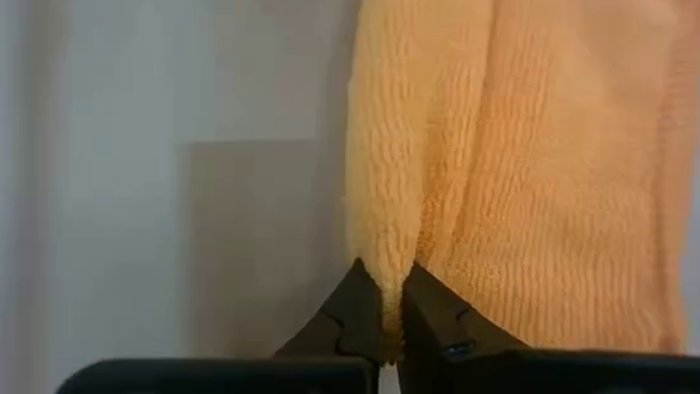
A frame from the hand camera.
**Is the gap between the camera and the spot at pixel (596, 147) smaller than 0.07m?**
no

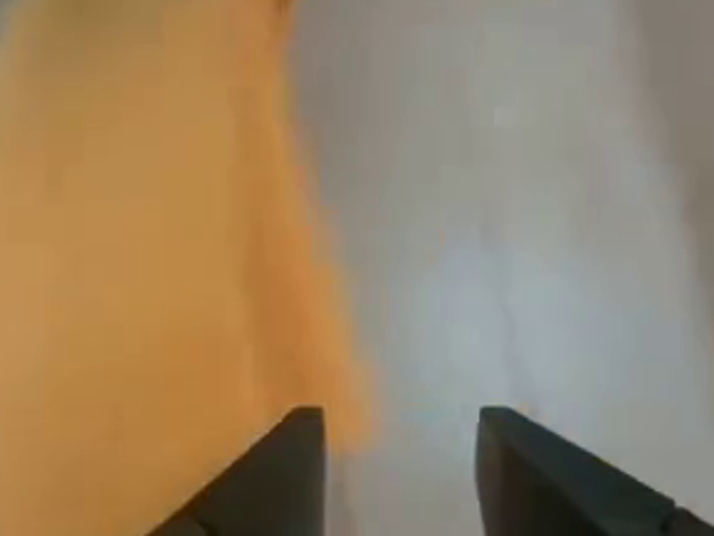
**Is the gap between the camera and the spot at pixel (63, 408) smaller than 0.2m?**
yes

